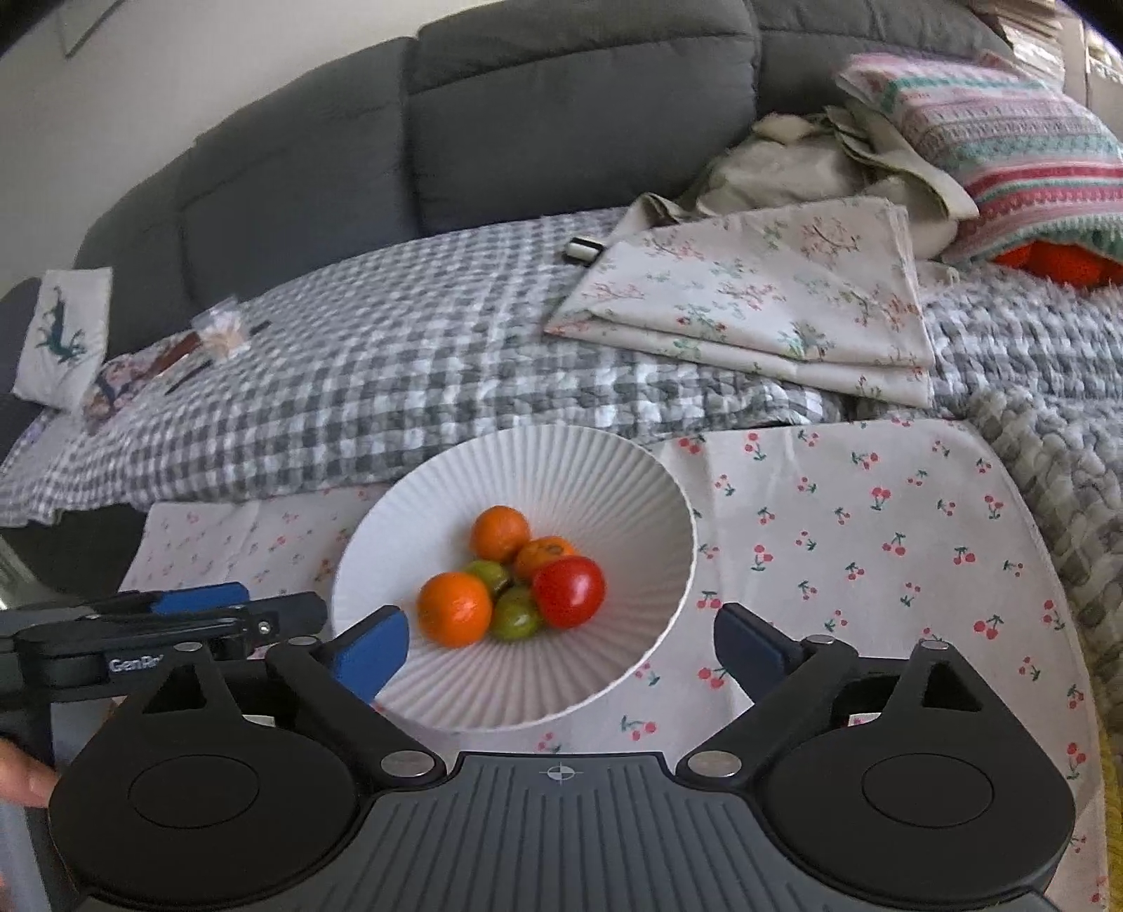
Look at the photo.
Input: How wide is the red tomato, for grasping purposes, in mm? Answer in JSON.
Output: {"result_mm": 36}
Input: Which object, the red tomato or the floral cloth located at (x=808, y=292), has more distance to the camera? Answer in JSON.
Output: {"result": "floral cloth"}
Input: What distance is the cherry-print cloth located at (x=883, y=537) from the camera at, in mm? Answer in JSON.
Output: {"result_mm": 265}
